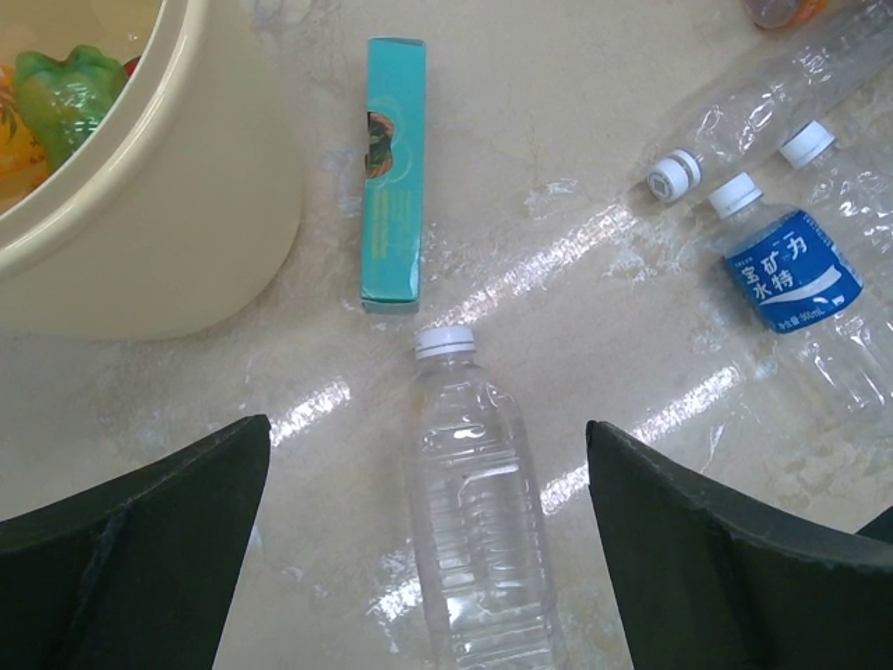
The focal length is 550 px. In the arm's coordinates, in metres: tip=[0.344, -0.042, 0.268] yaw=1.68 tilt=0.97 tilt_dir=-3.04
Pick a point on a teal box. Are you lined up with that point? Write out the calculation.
Teal box: at (395, 161)
Going straight down, the gripper lands at: (432, 419)
Offset right in the picture: about -0.027 m
Offset up in the picture: about 0.173 m
Picture right, in the arm's axes = (cos(yaw), sin(yaw)) = (cos(1.68), sin(1.68)) = (-0.109, 0.994)
Picture up, in the arm's axes = (-sin(yaw), cos(yaw)) = (-0.994, -0.109)
Move = offset right * picture right + offset up * picture up = -0.027 * (-0.109, 0.994) + 0.173 * (-0.994, -0.109) = (-0.169, -0.046) m
Goal = tip + move = (0.344, -0.042) + (-0.169, -0.046) = (0.175, -0.088) m
Distance to move = sqrt((-0.169)^2 + (-0.046)^2) = 0.175 m
Lined up (within 0.02 m)? 0.175 >= 0.02, so no
